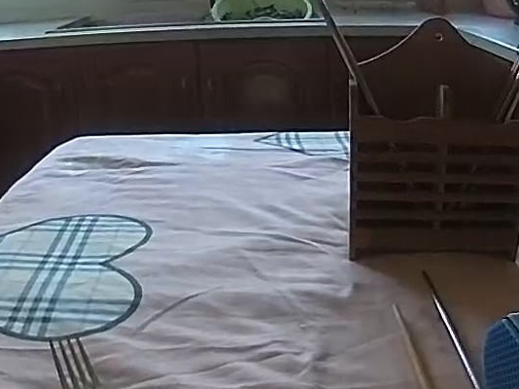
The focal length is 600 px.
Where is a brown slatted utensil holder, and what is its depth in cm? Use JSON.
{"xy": [436, 177], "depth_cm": 46.9}
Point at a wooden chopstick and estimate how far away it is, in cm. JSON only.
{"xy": [426, 383], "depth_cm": 33.1}
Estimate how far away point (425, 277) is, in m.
0.456
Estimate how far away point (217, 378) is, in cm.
35.1
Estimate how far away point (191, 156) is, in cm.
74.9
